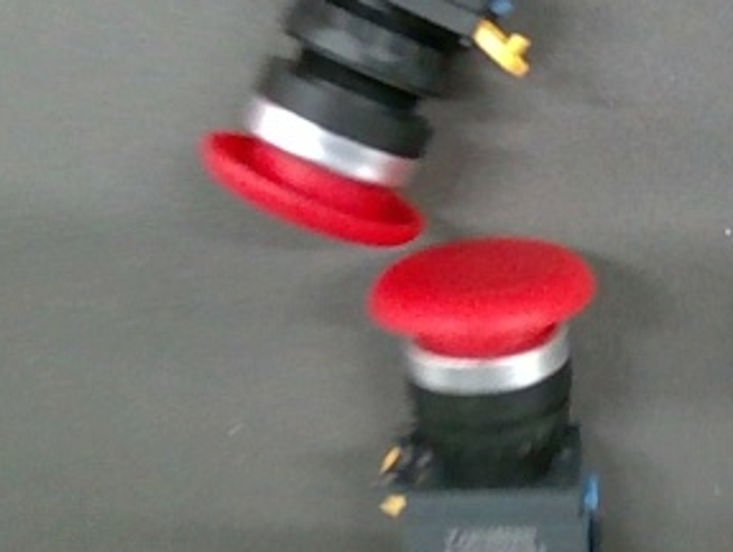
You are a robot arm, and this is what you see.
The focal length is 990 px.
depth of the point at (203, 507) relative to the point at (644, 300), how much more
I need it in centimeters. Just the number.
3.3
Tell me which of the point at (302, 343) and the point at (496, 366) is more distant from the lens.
point at (302, 343)
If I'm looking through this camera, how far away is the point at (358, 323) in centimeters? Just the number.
20.1
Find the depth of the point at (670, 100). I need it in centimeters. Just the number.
17.5
